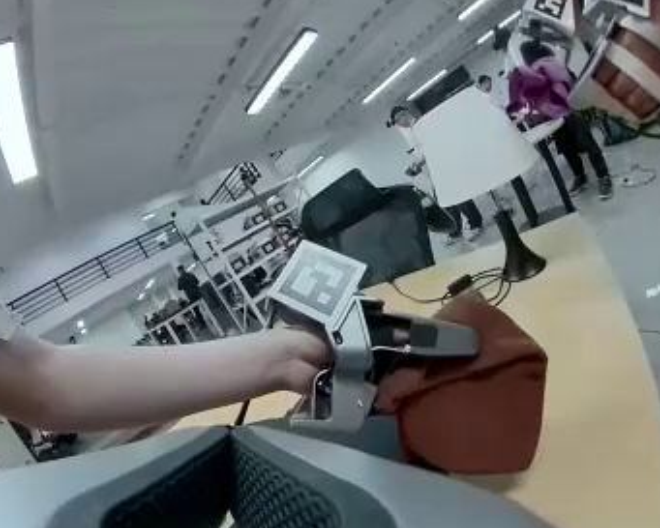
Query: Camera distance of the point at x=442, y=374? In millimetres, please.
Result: Roughly 249 millimetres.
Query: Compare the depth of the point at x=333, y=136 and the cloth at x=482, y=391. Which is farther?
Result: The point at x=333, y=136.
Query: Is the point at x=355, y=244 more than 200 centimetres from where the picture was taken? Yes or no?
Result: No.
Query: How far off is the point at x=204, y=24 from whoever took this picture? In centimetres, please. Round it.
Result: Roughly 191 centimetres.
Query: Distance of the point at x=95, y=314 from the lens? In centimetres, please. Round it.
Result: Roughly 296 centimetres.
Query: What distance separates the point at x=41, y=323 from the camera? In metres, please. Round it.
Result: Roughly 2.48 metres.
